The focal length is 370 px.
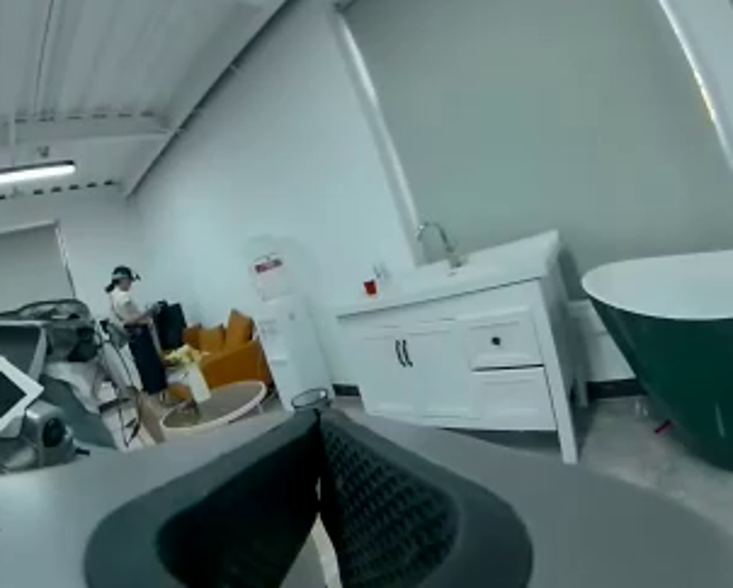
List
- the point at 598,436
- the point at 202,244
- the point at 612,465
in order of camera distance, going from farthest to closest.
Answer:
1. the point at 202,244
2. the point at 598,436
3. the point at 612,465

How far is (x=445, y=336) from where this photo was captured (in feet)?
4.921

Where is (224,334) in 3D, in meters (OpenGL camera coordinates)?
(-1.354, -0.411, -3.392)

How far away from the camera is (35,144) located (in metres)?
2.184

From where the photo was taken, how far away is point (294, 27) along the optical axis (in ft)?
6.744

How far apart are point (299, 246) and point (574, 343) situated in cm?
184.1

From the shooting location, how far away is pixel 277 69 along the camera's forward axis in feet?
7.379

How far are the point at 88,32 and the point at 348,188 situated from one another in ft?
6.661

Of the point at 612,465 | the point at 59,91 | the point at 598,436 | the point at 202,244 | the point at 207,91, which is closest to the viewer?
the point at 612,465

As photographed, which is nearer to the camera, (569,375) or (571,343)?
(569,375)

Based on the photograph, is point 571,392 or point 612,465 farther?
point 571,392

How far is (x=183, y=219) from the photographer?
11.659 ft

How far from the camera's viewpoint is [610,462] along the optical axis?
126.4 centimetres

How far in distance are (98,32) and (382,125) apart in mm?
1995

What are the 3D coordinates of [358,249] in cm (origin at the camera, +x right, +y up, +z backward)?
(-5.1, 28.1, -230.5)

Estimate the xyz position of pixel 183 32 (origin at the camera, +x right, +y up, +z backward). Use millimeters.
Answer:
(-1297, 1858, -2025)

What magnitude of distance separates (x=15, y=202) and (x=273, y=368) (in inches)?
138.11

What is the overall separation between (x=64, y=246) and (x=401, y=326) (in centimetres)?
402.8

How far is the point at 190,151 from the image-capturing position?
3149 millimetres

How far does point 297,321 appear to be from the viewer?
2575 mm

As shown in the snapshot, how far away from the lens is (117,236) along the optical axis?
12.712 feet

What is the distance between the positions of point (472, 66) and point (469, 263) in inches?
39.98

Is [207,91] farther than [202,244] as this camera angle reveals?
No
